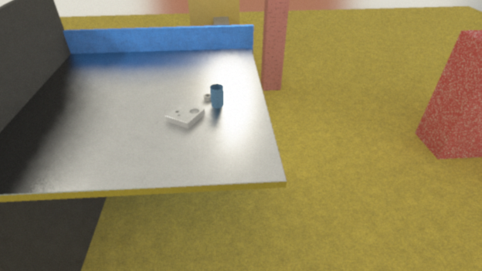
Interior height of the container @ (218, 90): 3.0 inches
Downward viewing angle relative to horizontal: 37 deg
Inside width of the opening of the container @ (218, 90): 2.0 inches
